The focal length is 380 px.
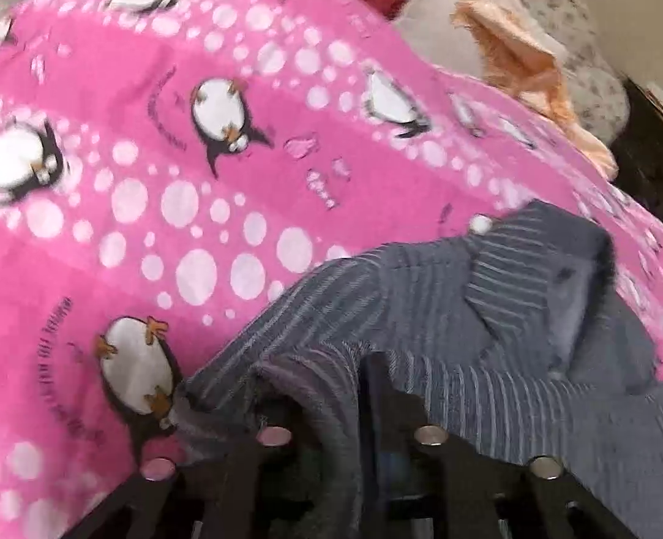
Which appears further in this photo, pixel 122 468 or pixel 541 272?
pixel 541 272

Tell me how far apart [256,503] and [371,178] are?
0.626ft

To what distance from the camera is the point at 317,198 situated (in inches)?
8.04

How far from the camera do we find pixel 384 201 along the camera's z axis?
222 mm

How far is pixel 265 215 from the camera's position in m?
0.185

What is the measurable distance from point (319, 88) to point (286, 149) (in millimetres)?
47

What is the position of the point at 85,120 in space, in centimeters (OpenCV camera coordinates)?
(-12.4, -7.4, 14.9)

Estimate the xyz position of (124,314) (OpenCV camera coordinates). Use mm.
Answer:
(-82, 17, 132)

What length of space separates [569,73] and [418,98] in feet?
2.844

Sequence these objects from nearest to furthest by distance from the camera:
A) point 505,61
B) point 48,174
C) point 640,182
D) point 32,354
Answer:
point 32,354 → point 48,174 → point 505,61 → point 640,182

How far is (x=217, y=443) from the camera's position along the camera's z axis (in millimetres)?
126

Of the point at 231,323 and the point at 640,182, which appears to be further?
the point at 640,182

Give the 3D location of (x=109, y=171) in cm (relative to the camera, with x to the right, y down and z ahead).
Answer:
(-10.1, -4.5, 14.7)

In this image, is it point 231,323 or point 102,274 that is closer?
point 102,274

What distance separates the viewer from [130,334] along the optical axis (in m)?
0.131

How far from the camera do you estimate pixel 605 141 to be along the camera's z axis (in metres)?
0.875

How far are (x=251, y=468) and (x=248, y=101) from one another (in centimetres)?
18.7

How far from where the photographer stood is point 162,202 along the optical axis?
15.8 centimetres

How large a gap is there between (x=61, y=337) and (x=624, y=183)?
1.392 m

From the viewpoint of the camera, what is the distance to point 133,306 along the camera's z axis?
13.5 centimetres

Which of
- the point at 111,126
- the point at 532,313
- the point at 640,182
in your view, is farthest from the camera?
the point at 640,182

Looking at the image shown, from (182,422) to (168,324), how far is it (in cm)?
4.0

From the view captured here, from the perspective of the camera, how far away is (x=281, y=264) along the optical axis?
18.0 cm
